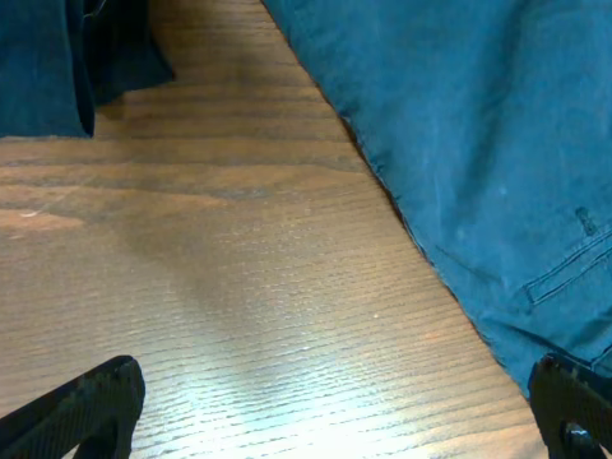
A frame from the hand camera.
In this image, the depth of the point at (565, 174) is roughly 27.7 cm.
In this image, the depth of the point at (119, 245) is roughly 22.9 cm.
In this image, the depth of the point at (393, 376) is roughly 24.9 cm.
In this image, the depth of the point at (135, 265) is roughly 23.0 cm.
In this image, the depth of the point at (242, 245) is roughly 24.0 cm.
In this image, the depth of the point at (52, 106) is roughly 16.6 cm.
